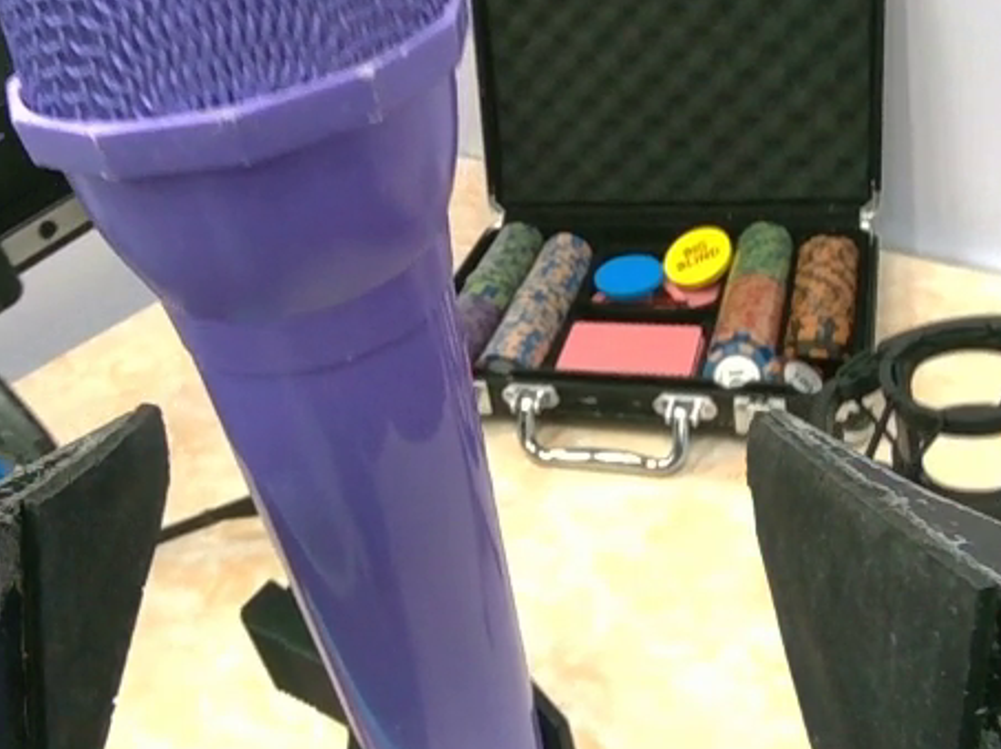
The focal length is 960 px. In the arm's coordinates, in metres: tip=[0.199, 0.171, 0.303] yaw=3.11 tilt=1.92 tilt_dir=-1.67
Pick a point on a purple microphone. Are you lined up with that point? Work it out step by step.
Purple microphone: pixel (230, 5)
Where the gripper would land if lowered vertically: (529, 725)
Error right in the picture ≈ -0.005 m
Error up in the picture ≈ -0.035 m, after correcting for the viewing angle (in raw pixels, the point is above the landing spot)
Picture right, in the arm's axes = (cos(yaw), sin(yaw)) = (cos(3.11), sin(3.11)) = (-1.000, 0.032)
Picture up, in the arm's axes = (-sin(yaw), cos(yaw)) = (-0.032, -1.000)
Move = error right × picture right + error up × picture up = -0.005 × (-1.000, 0.032) + (-0.035) × (-0.032, -1.000) = (0.006, 0.035) m
New position = tip + move = (0.199, 0.171) + (0.006, 0.035) = (0.205, 0.206) m
Length of the move = √(0.006² + 0.035²) = 0.036 m
Lined up (within 0.02 m)? 0.036 ≥ 0.02, so no
